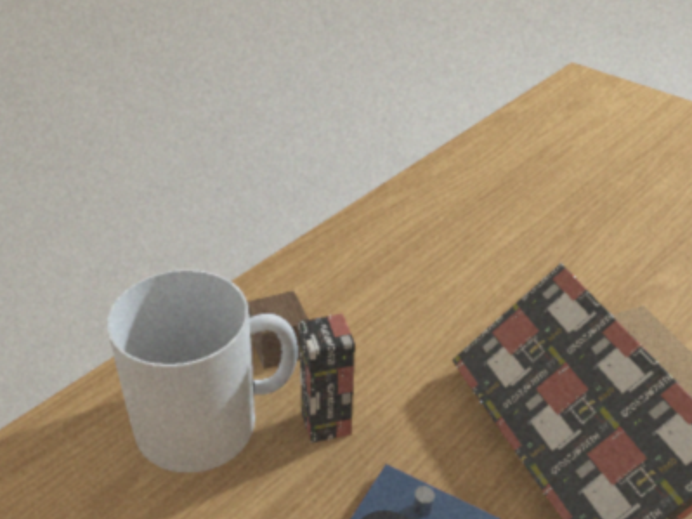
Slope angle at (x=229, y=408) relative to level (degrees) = 89 degrees
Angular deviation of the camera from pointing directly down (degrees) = 51 degrees
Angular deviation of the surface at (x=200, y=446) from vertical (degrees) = 1 degree
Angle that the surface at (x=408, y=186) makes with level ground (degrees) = 0 degrees
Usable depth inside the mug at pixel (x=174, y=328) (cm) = 10 cm
